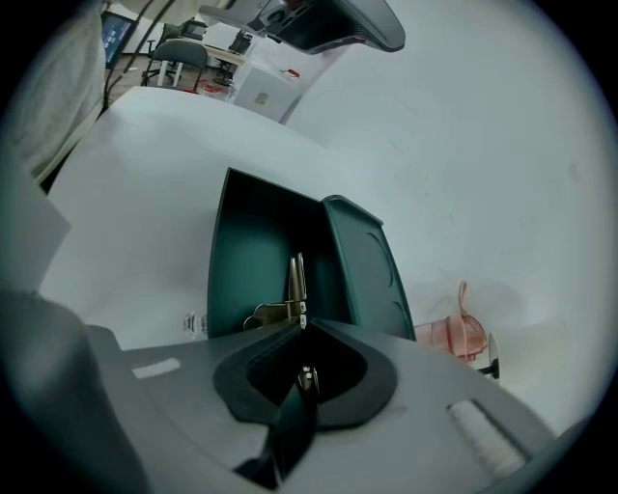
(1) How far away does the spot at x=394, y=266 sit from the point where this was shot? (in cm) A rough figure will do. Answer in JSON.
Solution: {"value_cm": 22}
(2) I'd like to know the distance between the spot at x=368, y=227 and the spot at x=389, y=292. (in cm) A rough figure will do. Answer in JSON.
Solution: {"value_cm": 10}
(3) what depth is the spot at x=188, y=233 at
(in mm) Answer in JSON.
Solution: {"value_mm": 129}
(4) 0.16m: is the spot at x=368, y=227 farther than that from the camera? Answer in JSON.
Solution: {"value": true}
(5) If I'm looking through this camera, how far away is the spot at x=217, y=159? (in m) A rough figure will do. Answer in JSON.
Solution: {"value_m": 0.18}
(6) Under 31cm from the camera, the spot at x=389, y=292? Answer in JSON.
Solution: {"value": true}
